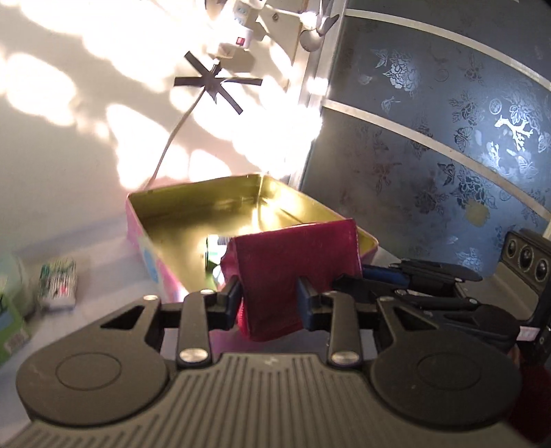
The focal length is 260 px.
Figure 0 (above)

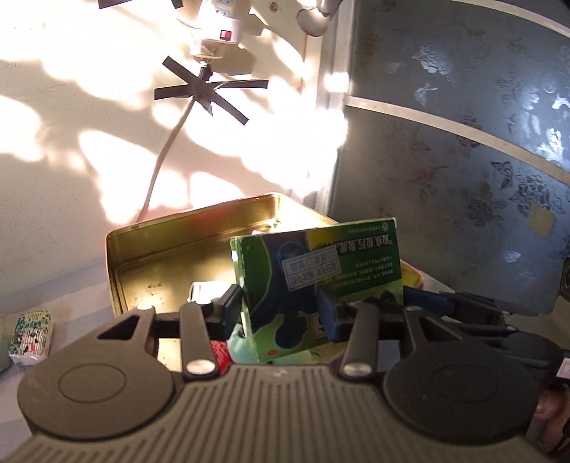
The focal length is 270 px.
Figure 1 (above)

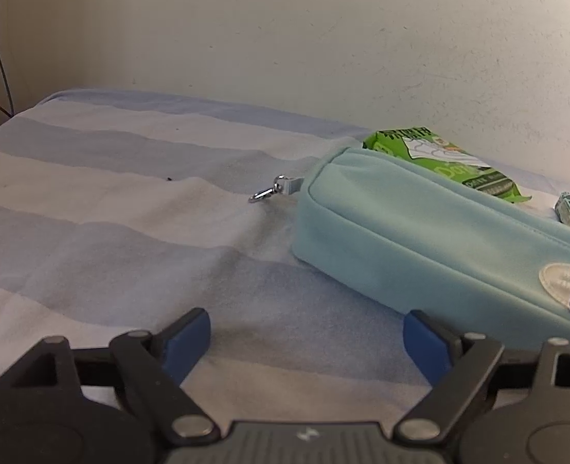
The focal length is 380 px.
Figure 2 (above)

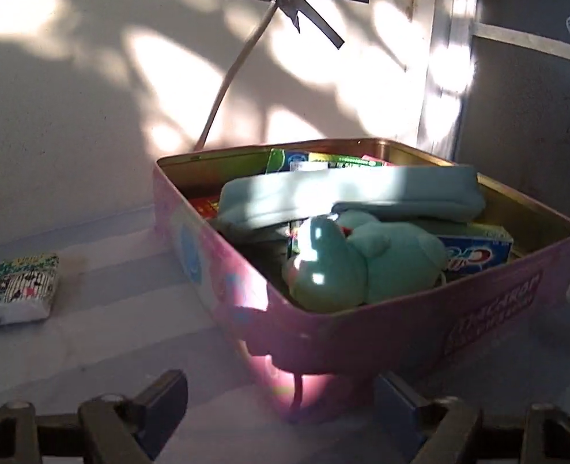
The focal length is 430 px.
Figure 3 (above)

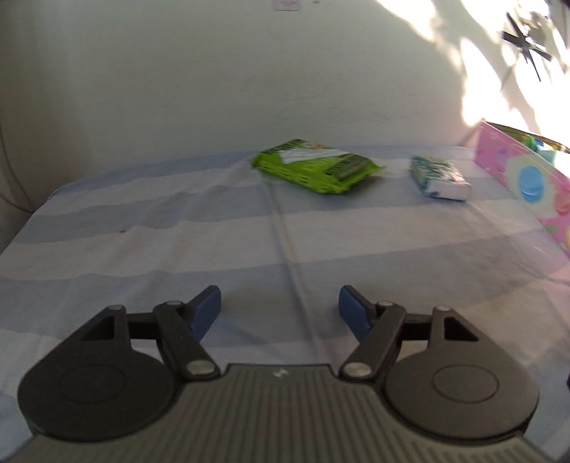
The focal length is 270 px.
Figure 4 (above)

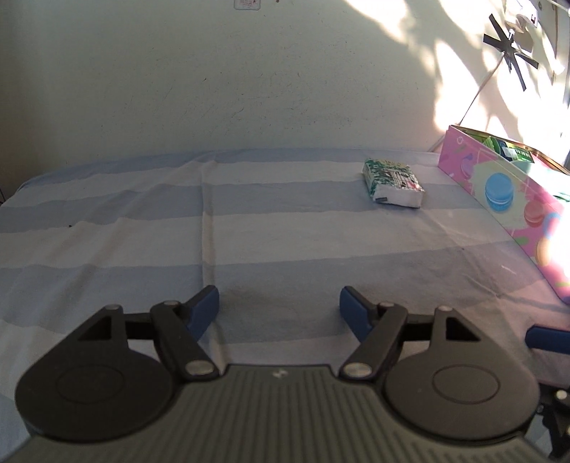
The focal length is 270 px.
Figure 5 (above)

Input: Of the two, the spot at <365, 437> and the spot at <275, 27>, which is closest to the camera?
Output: the spot at <365, 437>
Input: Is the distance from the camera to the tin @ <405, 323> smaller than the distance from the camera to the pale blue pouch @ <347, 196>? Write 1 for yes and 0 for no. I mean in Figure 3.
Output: 1
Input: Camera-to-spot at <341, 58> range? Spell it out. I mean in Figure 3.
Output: five hundred ninety-one millimetres
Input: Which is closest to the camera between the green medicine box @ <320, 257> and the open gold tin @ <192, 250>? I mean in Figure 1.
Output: the green medicine box
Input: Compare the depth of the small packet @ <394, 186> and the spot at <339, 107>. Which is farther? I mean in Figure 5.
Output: the spot at <339, 107>
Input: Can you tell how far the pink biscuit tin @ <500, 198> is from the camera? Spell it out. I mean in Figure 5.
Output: two hundred forty-one millimetres
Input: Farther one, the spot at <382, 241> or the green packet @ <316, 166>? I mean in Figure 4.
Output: the green packet @ <316, 166>
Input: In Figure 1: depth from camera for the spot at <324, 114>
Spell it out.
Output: five hundred seventy millimetres
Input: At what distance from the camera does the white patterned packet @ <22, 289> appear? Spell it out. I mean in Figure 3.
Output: two hundred seventy-six millimetres
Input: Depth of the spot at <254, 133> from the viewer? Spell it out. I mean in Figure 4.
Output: three hundred sixty-three millimetres
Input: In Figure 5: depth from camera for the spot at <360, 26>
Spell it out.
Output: two hundred eighty-five millimetres
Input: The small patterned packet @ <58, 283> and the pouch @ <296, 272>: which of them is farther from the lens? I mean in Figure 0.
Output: the small patterned packet
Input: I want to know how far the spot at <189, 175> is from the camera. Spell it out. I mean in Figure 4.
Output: three hundred twelve millimetres
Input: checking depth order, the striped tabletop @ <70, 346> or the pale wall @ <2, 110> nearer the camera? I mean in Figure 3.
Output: the striped tabletop
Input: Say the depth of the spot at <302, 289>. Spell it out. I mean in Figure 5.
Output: one hundred seventy-one millimetres
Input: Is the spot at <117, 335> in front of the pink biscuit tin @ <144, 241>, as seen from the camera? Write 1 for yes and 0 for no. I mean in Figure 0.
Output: 1
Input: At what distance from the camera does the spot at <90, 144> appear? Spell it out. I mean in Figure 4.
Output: three hundred twenty-six millimetres
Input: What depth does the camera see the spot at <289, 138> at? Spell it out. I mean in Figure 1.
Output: five hundred ninety-four millimetres
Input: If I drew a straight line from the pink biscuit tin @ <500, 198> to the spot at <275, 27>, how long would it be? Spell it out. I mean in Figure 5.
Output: three hundred fifty-four millimetres
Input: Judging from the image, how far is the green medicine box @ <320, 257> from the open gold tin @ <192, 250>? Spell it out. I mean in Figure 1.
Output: three hundred eight millimetres
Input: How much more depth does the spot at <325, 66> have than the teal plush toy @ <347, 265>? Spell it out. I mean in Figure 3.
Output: three hundred thirty-one millimetres
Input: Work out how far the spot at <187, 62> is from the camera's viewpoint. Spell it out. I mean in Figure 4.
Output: two hundred eighty-six millimetres
